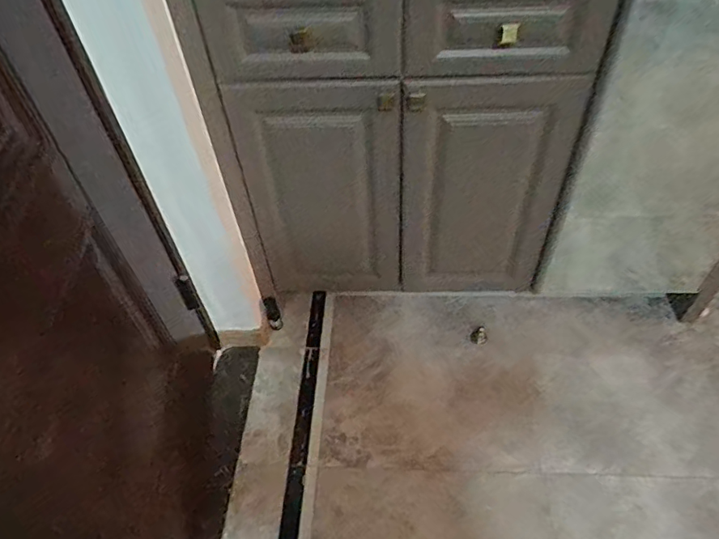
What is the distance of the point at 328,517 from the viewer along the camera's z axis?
1273mm

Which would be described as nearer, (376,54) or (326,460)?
(376,54)

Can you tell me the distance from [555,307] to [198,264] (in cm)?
115.8

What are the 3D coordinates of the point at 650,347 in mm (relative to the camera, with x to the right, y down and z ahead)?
(946, 254, 1626)

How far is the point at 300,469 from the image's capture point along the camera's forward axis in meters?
1.360

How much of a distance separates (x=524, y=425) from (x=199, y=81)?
1247 millimetres

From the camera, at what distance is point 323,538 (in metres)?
1.235

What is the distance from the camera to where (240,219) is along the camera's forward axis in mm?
1350

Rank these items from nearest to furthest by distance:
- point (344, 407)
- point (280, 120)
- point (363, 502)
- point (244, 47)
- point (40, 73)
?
point (40, 73) < point (244, 47) < point (280, 120) < point (363, 502) < point (344, 407)

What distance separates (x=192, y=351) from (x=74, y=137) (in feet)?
2.381

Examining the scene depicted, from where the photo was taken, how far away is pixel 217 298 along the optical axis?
1.503 m

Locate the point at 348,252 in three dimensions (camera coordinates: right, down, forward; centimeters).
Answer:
(-3.2, -5.1, 145.9)

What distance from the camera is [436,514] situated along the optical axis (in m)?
1.286

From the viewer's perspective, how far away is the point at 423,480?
1.340 metres

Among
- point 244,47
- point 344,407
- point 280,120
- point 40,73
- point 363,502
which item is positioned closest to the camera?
point 40,73

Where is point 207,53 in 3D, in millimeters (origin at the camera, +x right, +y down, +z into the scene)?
(-311, -443, 1024)

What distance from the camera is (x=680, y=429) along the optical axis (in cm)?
140.5

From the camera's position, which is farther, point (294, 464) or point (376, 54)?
point (294, 464)

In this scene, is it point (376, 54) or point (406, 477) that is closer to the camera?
point (376, 54)

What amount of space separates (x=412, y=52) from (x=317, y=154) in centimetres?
33.7

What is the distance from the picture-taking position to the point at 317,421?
4.757ft

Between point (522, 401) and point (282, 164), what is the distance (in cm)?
97.7

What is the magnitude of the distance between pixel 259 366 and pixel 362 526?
60.3 centimetres
